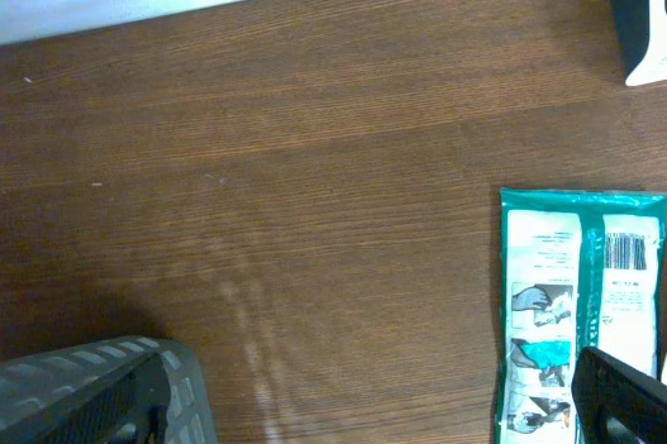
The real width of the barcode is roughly 0.033 metres.
